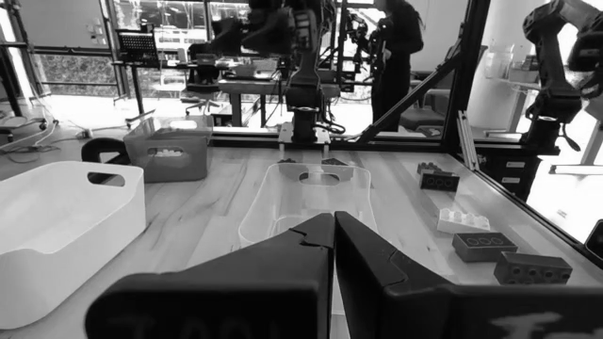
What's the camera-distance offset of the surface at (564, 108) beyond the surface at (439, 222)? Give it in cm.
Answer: 25 cm
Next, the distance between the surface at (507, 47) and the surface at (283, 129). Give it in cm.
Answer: 393 cm
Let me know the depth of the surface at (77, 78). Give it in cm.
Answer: 433 cm
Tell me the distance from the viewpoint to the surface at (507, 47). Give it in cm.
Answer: 356 cm
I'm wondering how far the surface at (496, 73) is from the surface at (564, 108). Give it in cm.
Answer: 361 cm
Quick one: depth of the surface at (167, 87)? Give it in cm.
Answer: 411 cm
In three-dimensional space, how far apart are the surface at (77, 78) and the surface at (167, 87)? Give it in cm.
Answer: 143 cm
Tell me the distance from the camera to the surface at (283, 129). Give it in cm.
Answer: 80 cm
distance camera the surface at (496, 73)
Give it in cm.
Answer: 367 cm
